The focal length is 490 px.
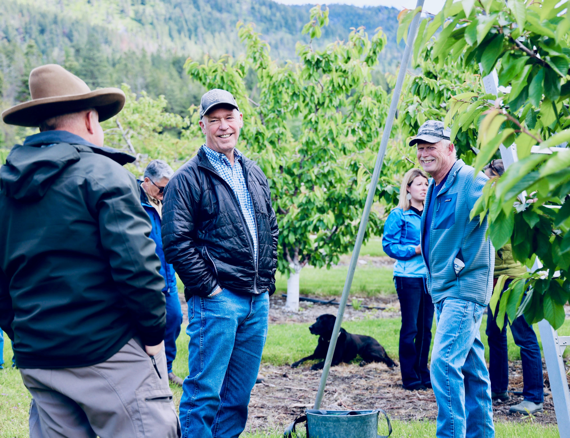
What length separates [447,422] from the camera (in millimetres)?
2988

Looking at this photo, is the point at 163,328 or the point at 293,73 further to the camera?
the point at 293,73

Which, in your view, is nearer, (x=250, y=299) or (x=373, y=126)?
(x=250, y=299)

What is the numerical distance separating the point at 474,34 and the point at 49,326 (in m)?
1.86

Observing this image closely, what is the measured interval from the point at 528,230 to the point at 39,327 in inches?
75.0

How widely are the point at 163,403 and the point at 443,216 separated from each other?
6.94 ft

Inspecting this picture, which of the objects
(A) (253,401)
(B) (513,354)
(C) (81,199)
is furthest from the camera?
(B) (513,354)

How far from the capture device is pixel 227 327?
2979mm

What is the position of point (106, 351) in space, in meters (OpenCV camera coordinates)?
(-0.71, 0.53, 1.93)

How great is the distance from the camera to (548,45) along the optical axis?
1.68m

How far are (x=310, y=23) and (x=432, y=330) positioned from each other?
18.6 ft

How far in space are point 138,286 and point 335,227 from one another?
7.84 m

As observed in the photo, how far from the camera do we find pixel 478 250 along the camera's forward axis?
309 centimetres

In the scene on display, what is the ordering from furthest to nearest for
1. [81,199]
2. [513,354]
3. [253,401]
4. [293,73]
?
[293,73], [513,354], [253,401], [81,199]

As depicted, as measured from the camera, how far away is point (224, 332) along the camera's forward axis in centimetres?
297

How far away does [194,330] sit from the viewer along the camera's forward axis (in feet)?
9.93

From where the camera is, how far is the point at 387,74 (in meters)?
8.30

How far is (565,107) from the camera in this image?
7.30ft

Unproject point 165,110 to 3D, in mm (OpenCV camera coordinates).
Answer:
(-19408, -17612, 78875)

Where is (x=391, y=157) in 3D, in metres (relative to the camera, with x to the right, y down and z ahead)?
(1.35, -0.78, 6.14)

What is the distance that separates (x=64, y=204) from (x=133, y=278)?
1.28 ft

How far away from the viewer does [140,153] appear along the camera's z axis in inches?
818

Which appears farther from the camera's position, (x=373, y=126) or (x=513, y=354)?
(x=373, y=126)
